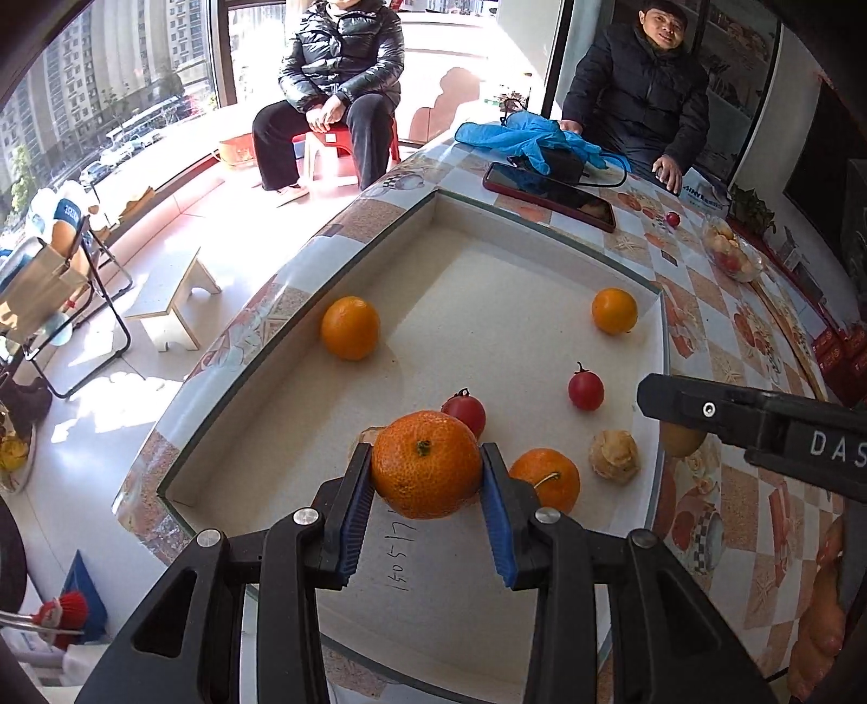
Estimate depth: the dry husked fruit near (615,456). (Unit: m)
Estimated at 0.150 m.

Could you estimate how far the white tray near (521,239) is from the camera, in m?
Its depth is about 0.248 m.

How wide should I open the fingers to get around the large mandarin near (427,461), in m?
Maybe 0.036 m.

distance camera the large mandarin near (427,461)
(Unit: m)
0.098 m from the camera.

